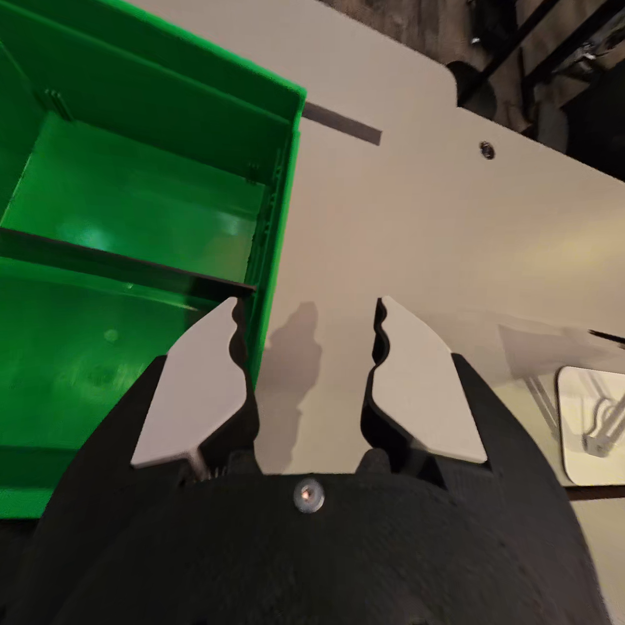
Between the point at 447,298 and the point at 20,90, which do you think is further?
the point at 447,298

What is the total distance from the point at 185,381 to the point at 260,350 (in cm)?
6.7

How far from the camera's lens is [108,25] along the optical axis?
0.160 m

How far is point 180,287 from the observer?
0.202 m

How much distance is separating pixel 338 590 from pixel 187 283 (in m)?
0.183

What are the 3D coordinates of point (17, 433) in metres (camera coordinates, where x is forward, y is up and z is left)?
(0.182, -0.084, 0.205)

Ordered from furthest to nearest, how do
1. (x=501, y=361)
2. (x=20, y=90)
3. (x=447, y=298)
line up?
(x=501, y=361) > (x=447, y=298) > (x=20, y=90)

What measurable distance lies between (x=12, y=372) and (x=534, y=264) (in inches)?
25.15

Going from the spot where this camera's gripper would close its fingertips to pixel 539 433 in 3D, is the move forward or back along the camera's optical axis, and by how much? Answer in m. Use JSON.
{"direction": "forward", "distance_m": 0.232}

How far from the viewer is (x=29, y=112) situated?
0.665ft

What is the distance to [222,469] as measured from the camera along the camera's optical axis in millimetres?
70

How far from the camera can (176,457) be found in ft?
0.198

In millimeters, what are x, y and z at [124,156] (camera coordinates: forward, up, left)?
(233, 138, 167)

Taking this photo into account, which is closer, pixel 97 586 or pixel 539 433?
pixel 97 586

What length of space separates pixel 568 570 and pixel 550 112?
3.102 ft

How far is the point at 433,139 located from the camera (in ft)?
1.189

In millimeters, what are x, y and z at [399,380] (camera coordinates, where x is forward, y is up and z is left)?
(80, -21, -26)

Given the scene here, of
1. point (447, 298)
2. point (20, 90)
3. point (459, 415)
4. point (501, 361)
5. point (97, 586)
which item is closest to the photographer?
point (97, 586)

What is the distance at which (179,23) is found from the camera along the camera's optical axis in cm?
27.2

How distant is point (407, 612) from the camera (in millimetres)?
38

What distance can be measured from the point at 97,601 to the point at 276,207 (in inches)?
7.32

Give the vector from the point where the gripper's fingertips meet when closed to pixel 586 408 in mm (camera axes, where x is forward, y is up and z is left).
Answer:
(263, -156, -427)

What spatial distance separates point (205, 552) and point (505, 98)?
2397 mm

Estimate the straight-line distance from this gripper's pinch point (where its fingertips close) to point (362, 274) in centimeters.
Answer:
16.2

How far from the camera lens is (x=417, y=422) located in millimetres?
68

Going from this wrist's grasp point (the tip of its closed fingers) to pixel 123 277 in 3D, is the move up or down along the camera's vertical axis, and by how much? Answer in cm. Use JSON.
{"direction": "up", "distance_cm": 2.0}
